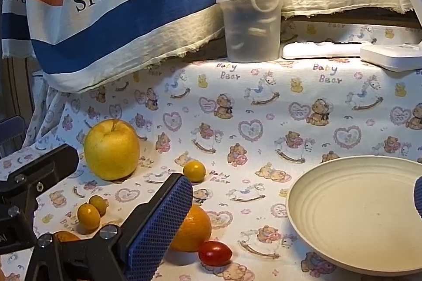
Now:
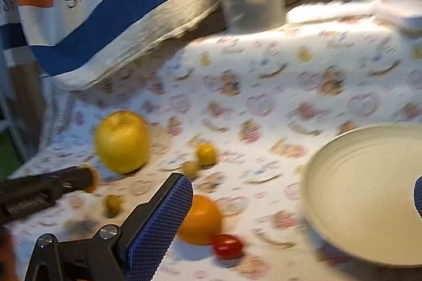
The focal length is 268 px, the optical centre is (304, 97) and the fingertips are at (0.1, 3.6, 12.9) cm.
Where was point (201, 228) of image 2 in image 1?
[190, 235]
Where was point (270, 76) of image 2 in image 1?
[263, 104]
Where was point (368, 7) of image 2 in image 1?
[356, 48]
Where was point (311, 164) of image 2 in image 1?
[297, 187]
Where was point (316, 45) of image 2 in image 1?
[309, 78]
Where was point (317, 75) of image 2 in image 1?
[306, 106]
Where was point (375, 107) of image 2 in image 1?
[358, 139]
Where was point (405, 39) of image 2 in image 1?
[390, 78]
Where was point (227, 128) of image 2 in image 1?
[215, 150]
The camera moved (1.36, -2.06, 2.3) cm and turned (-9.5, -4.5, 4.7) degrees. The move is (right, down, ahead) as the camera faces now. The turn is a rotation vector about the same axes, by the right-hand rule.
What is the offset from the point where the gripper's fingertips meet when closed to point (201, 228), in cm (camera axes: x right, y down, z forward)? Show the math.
Match in image 1: (190, 235)
Lens distortion: noticeable, but triangulation still works here
Without the rotation = (190, 235) rotated by (9.5, 4.5, -4.7) degrees = (230, 187)
Disparity in y = 187 - 228 = -41 px
Pixels from centre = 187 - 97 = 90 px
Depth = (focal length · move down - pixels from centre · move ahead) / disparity = (268 · (-2.06) - 90 · 2.3) / (-41) = (-552.08 - 207) / (-41) = -759.08 / (-41) = 18.5 cm
Right of the camera ≈ -8.2 cm
Down from the camera ≈ 10.5 cm
From the fingertips = (right, down, depth) - fingertips = (-8.2, 10.5, 18.5) - (0.1, 3.6, 12.9) = (-8.3, 6.9, 5.6) cm
Between the fingers? no
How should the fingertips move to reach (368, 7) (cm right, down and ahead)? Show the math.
Match in image 1: (356, 48)
Lens distortion: too large to triangulate
Depth by eye ≈ 32.6 cm
Right of the camera ≈ 8.3 cm
Down from the camera ≈ -11.8 cm
From the fingertips = (right, down, depth) - fingertips = (8.3, -11.8, 32.6) - (0.1, 3.6, 12.9) = (8.2, -15.4, 19.7) cm
Between the fingers? no
